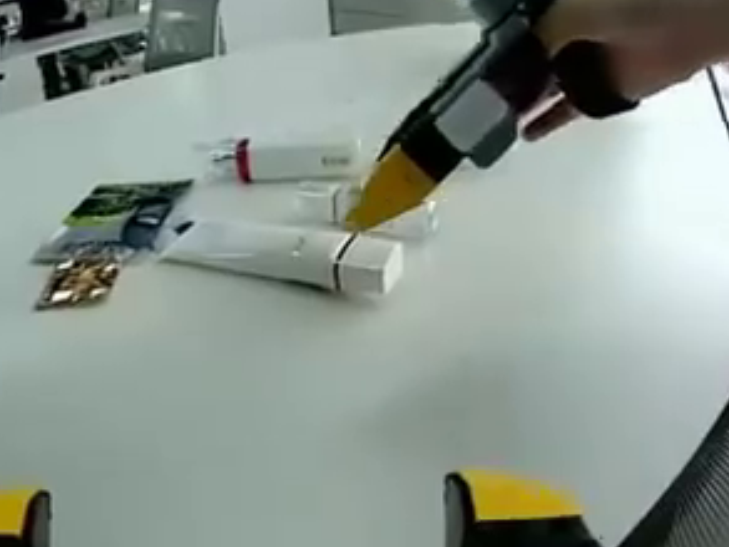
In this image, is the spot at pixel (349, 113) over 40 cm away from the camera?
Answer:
yes
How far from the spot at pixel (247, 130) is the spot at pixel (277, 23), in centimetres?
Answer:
Best guess: 255.1 cm.
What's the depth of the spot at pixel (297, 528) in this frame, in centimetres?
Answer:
That's 21.8 cm.
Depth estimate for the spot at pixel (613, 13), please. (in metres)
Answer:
Roughly 0.204 m.
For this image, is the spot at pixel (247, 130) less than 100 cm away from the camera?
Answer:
yes
